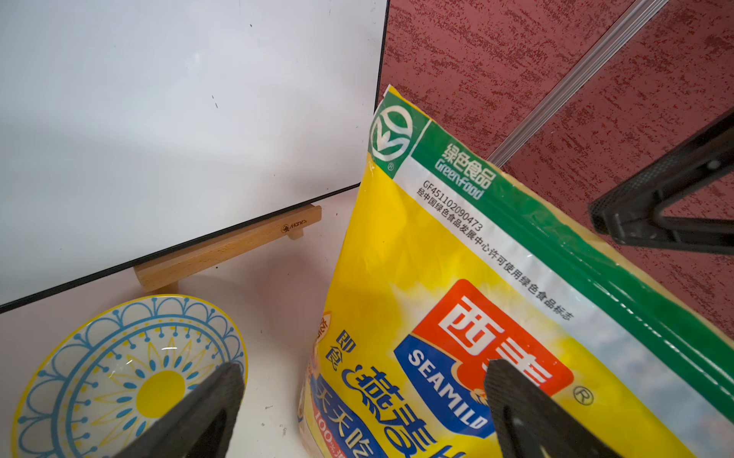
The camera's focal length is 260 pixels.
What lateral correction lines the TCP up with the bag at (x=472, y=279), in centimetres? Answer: Right 6.1cm.
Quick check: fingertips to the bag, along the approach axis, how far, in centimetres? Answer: 5.5cm.
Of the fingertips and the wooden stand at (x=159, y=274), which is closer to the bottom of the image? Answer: The fingertips.
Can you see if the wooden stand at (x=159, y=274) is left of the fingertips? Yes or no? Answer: Yes.
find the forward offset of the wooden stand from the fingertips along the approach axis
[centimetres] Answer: 11.2cm.
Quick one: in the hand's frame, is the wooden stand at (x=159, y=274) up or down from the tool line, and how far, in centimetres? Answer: Down 4.2cm.
